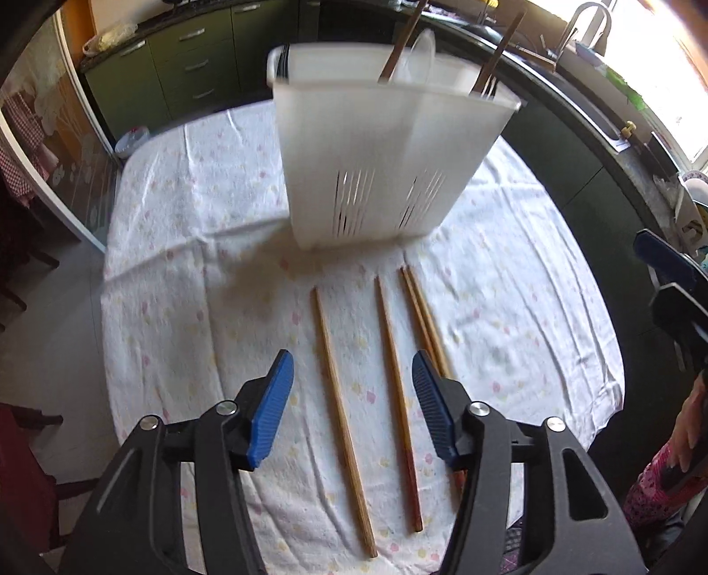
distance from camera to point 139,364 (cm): 18.1
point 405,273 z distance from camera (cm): 23.8
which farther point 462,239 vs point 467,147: point 462,239
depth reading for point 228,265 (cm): 22.4
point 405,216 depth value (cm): 21.3
